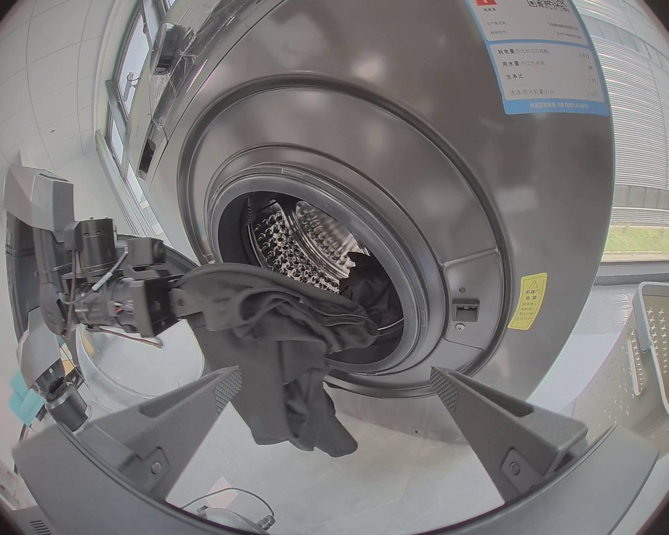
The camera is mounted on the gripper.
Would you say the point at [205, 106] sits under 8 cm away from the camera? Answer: no
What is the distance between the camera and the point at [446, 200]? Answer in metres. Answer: 0.109
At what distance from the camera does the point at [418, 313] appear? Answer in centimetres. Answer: 17.2
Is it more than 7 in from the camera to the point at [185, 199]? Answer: yes
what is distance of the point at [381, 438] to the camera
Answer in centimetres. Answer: 41.7
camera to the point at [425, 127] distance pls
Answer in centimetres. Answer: 8.8
